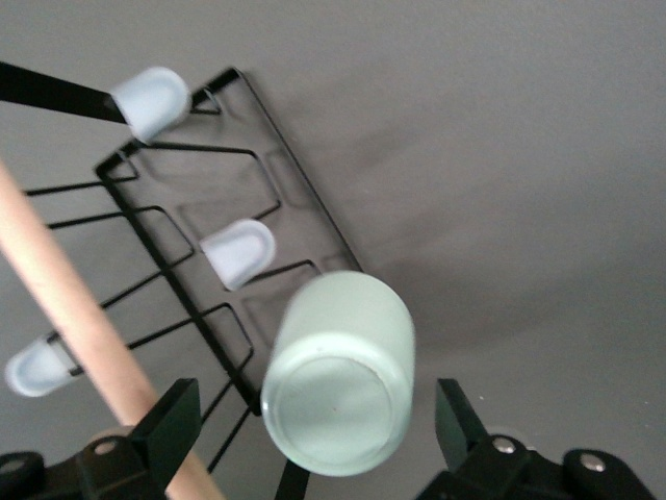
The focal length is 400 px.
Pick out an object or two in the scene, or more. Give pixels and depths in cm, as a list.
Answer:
- cup (338, 375): 14.7 cm

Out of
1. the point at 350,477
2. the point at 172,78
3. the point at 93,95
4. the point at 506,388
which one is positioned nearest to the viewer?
the point at 172,78

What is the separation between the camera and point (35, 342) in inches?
13.01

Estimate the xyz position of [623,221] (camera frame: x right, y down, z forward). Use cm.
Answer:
(20.4, -2.1, 28.2)

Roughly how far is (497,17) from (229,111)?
193 millimetres

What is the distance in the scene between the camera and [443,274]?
29.7cm

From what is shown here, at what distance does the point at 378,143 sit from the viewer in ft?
0.933

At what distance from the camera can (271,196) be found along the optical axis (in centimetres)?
29.6

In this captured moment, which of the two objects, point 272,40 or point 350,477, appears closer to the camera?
point 272,40

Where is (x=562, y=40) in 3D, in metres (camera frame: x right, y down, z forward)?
(0.150, -0.140, 0.264)

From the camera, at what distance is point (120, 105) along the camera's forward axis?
139mm

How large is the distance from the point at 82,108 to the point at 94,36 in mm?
128

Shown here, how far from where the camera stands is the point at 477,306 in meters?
0.300

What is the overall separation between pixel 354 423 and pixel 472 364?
18.7 cm

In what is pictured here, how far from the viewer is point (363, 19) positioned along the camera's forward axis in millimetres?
270

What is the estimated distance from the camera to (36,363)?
6.49 inches

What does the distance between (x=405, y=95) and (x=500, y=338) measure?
0.626 ft
